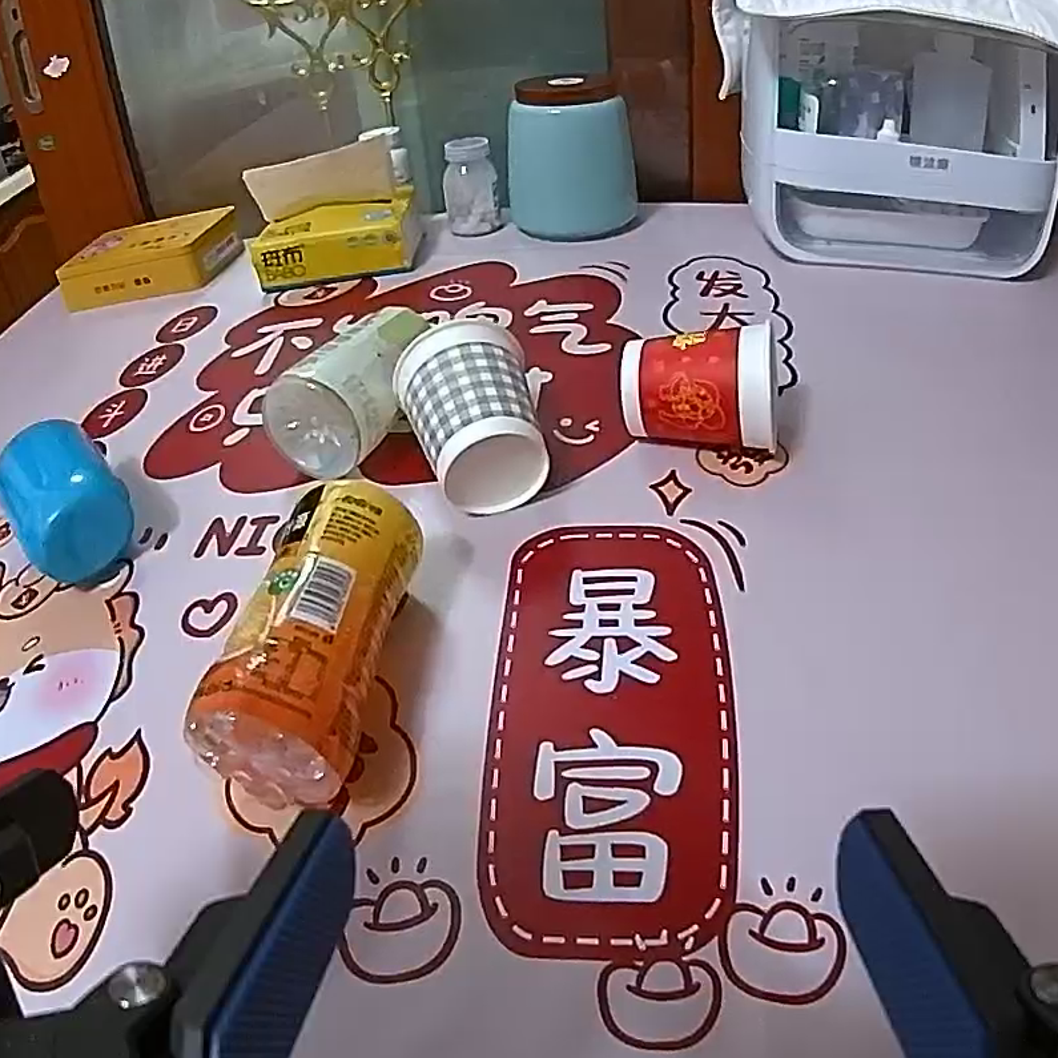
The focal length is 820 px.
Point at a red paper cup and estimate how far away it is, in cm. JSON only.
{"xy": [707, 386], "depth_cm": 38.8}
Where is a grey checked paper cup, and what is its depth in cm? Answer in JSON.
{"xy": [462, 386], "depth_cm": 37.7}
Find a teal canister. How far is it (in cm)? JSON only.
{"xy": [574, 171], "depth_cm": 59.9}
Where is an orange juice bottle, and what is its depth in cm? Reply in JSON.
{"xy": [277, 705], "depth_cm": 25.4}
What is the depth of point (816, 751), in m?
0.299
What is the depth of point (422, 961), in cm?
24.9
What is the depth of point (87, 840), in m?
0.279
